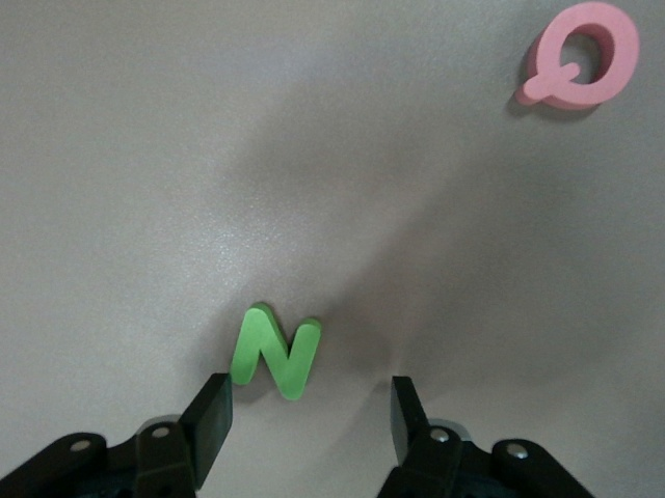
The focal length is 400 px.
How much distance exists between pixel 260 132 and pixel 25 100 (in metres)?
0.089

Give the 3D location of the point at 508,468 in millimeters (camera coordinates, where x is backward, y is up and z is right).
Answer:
(-98, -53, 42)

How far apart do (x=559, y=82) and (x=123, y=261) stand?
6.74 inches

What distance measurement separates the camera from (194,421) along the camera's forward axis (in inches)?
4.89

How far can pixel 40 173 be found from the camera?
0.153 metres

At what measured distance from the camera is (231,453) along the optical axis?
0.168m

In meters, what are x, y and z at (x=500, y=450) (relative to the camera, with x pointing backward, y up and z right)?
(-0.104, -0.051, 0.043)

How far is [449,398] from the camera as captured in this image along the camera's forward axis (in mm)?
160

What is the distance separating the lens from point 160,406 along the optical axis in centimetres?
16.5

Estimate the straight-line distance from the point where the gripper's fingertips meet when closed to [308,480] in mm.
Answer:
34

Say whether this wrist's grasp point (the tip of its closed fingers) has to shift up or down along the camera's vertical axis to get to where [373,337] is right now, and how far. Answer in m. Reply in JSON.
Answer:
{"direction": "up", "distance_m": 0.029}

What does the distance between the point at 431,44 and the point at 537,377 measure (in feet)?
0.433

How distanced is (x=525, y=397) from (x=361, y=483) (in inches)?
3.00

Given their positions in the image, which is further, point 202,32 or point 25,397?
point 25,397

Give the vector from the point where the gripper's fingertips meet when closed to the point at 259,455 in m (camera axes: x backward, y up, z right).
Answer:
(-0.003, -0.023, -0.022)

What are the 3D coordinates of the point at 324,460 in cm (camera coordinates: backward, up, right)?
(-16.6, -8.6, -0.5)

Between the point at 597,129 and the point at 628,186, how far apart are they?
0.024 m

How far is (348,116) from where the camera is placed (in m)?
0.145

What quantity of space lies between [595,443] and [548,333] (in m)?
0.051

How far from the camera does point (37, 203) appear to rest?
0.507ft

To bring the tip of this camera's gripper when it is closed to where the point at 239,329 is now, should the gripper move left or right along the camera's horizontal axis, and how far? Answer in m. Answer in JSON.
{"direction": "left", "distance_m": 0.028}

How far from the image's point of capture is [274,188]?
15.0 cm

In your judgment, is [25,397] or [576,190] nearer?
[576,190]

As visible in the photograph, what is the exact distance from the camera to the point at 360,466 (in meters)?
0.166
